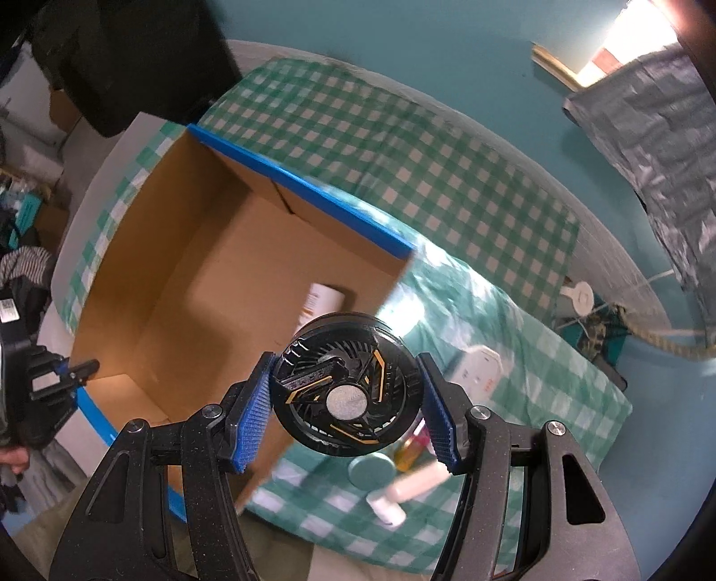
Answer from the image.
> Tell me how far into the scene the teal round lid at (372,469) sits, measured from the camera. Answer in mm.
199 millimetres.
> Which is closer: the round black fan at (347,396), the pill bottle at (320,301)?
The round black fan.
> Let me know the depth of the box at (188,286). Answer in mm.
284 millimetres.
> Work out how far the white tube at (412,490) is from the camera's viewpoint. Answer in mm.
220 millimetres.
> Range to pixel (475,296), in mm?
271 millimetres.
